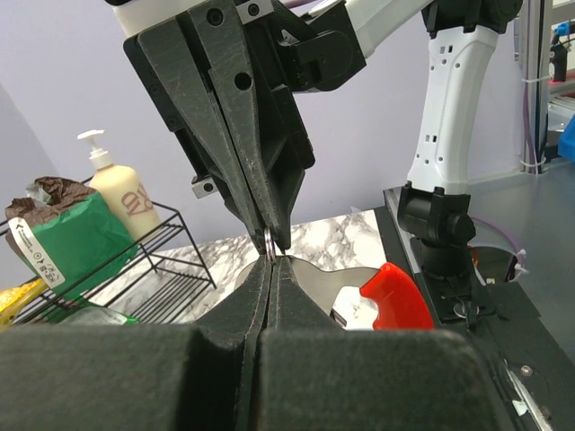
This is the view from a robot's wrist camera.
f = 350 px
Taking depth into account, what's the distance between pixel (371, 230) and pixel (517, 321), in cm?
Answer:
Approximately 31.3 centimeters
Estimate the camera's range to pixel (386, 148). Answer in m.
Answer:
Approximately 0.751 meters
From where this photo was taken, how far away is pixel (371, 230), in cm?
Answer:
Approximately 69.5 centimeters
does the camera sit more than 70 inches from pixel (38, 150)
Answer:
No
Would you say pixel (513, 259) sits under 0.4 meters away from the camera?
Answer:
No
